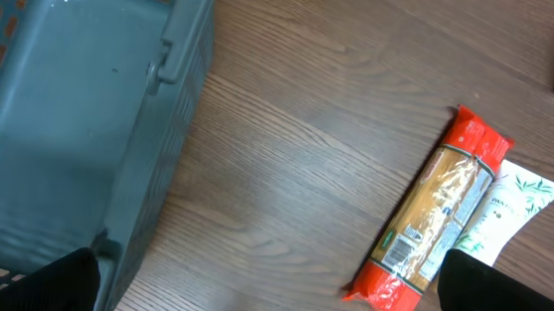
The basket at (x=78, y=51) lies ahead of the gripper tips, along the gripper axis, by 360 millimetres.
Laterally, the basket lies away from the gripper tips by 241 millimetres left.
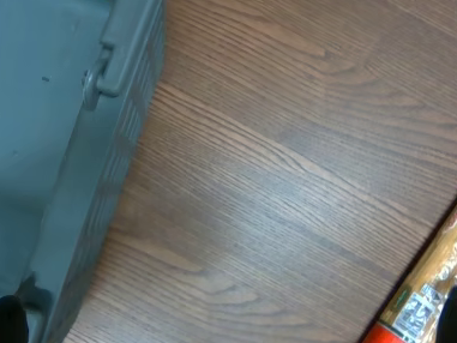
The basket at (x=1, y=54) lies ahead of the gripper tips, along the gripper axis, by 359 millimetres.
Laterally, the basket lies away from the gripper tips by 240 millimetres left.
